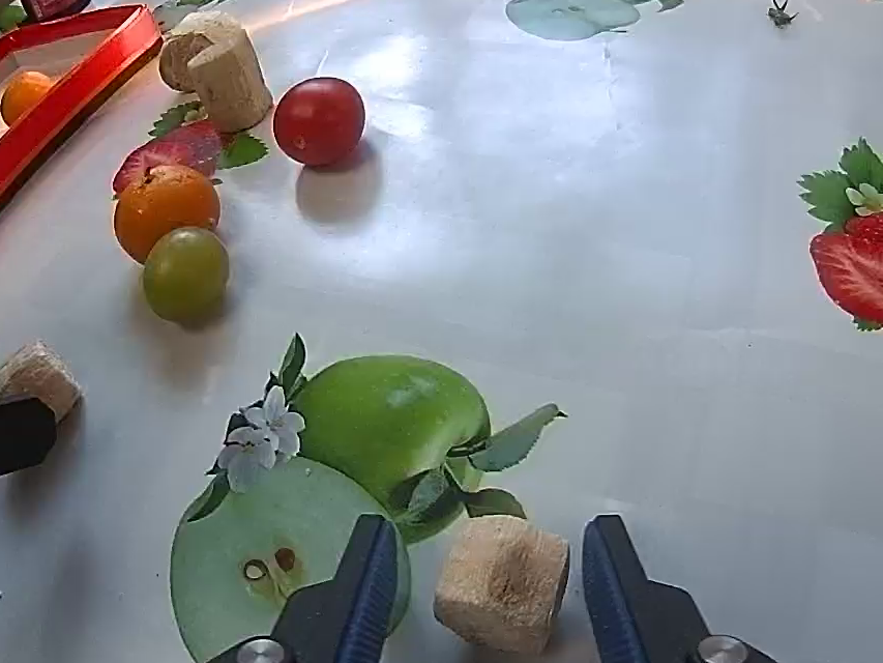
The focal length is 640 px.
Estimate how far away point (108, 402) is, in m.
0.164
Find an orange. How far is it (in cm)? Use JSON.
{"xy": [172, 196], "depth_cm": 17.2}
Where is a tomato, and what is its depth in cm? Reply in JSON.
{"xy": [316, 116], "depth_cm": 19.2}
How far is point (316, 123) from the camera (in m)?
0.192
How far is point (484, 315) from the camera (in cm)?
16.5
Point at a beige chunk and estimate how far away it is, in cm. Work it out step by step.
Position in the image: (500, 584)
Edges: (442, 565), (560, 599)
Apparent size = sqrt((560 - 442)^2 + (599 - 565)^2) = 123 px
True size ≈ 2.2 cm
Depth = focal length * true size / apparent size = 640 * 2.2 / 123 = 11.4 cm
